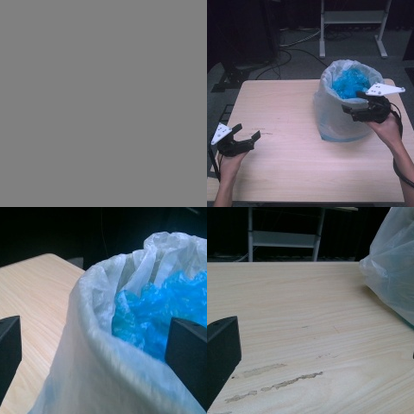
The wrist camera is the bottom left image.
Query: The surface at (7,355) — depth?
Result: 3.0 inches
Query: How far is the surface at (25,372) from me, looking through this camera?
Result: 12.7 inches
Query: What is the true 3D distance from the surface at (25,372) to the surface at (7,355)?
Result: 10.8 inches
